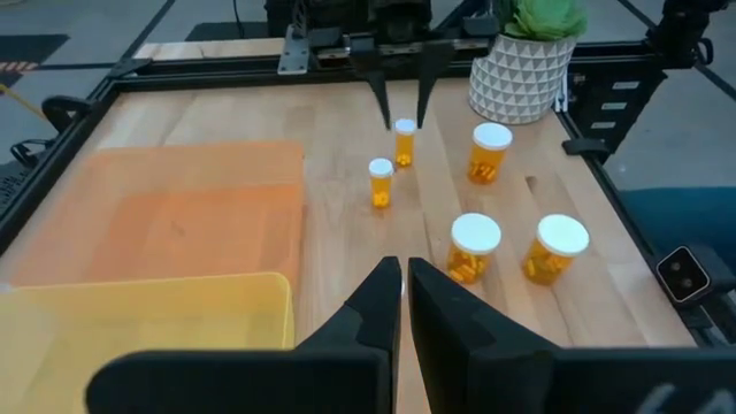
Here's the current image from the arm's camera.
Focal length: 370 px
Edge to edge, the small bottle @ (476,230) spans 3.7 centimeters.
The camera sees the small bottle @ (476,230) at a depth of 34.6 centimeters.
